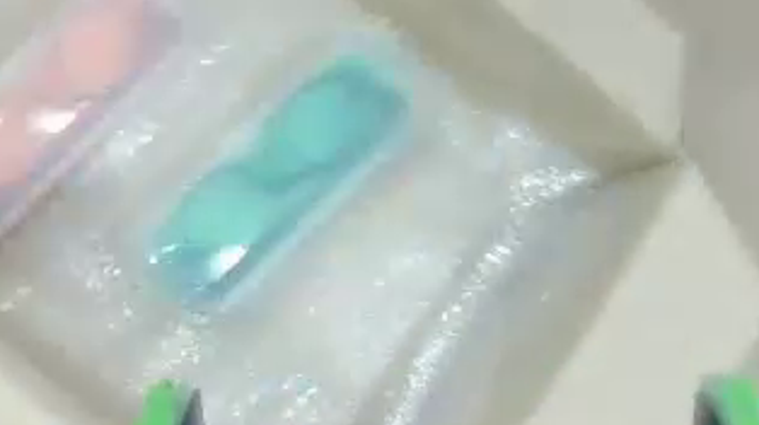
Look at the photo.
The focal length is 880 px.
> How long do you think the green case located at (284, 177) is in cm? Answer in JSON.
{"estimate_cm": 15.7}
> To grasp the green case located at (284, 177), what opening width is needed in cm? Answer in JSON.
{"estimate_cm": 4.7}
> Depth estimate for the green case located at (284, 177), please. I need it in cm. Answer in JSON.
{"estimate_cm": 45.3}
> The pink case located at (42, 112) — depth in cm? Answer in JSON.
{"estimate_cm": 42.7}
